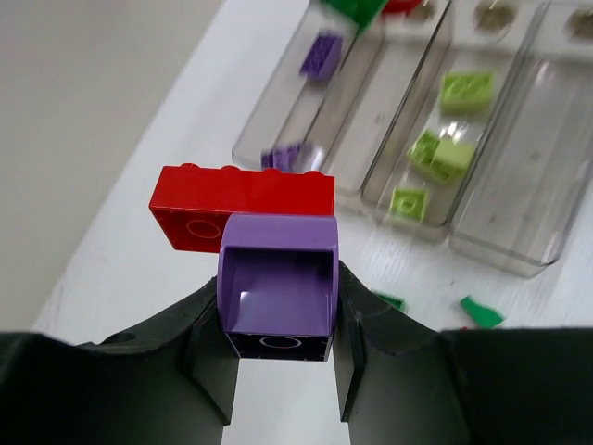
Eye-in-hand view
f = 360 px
The point at x=359, y=47 and the point at x=570, y=37 differ in depth, and the closer of them is the point at x=570, y=37.
The point at x=570, y=154 lies at a distance from the point at x=441, y=197 of about 118 mm.
From the viewpoint of this photo, the point at x=441, y=197 is 359 mm away.
The point at x=570, y=154 sits 328 mm from the camera.
The point at x=408, y=201 sits 351 mm from the camera.
The photo places the point at x=111, y=308 at a depth of 472 mm.
From the lens, the point at x=386, y=57 is about 434 mm away.
Between the point at x=386, y=57 and the point at x=111, y=308, the distance is 470 mm.
